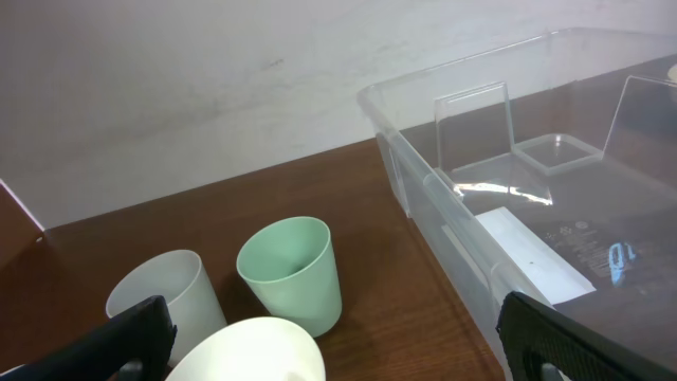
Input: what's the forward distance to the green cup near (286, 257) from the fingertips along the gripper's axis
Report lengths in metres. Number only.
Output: 0.187
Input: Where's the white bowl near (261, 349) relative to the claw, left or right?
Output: left
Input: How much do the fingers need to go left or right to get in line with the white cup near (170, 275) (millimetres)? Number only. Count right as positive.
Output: -155
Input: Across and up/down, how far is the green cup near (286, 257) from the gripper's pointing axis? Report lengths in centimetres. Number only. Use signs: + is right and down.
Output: -4.9, 12.2
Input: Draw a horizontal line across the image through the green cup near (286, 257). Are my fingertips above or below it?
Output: below
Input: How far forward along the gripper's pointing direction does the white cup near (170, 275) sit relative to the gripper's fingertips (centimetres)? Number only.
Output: 17.8
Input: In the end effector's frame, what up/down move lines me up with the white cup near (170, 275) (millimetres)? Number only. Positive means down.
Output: 136
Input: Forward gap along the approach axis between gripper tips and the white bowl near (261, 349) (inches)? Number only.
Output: 4.5
